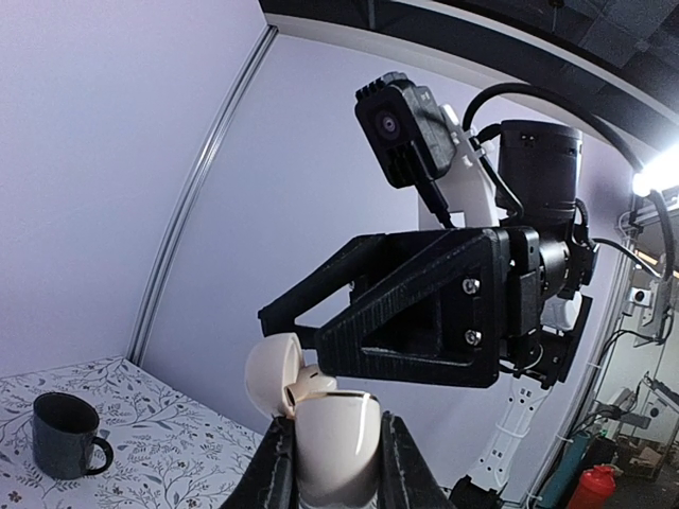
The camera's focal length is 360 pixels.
> If you measured from the camera, would pixel 497,303 or pixel 455,19 be closer?
Pretty sure it's pixel 497,303.
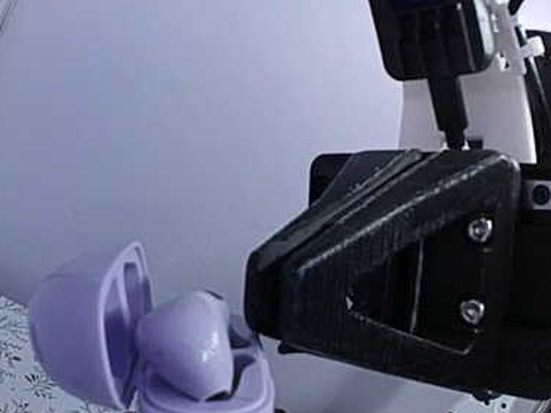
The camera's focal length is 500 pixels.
> If you measured from the camera, would pixel 381,188 or pixel 238,240 be closer?
Pretty sure it's pixel 381,188.
